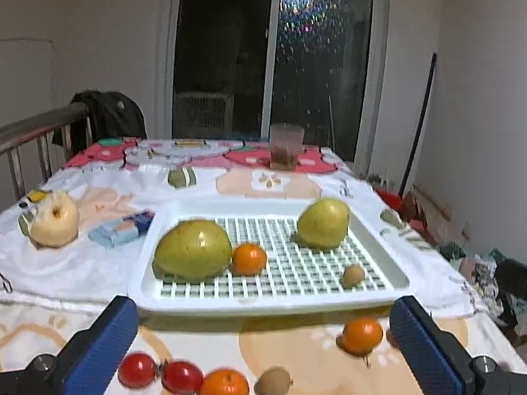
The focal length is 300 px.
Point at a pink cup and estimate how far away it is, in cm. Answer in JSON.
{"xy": [286, 147], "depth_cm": 73.3}
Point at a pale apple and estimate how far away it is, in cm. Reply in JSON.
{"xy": [55, 220], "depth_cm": 34.8}
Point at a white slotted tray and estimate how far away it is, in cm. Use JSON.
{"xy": [150, 246], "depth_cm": 34.2}
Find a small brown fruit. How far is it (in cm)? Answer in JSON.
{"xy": [353, 275], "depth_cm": 33.1}
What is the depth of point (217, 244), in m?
0.315
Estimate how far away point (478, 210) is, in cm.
146.8
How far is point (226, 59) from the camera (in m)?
2.021
